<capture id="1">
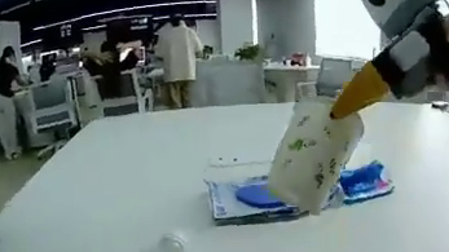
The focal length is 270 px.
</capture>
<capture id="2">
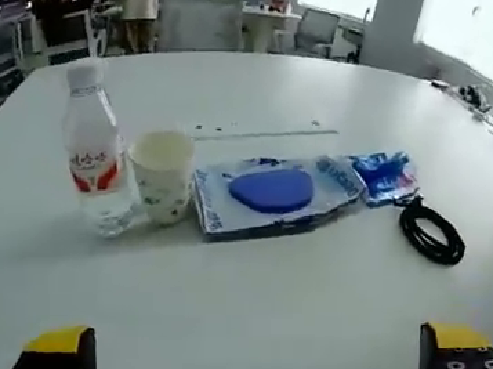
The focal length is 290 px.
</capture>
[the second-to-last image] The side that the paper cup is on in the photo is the right.
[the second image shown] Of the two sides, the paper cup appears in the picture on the left.
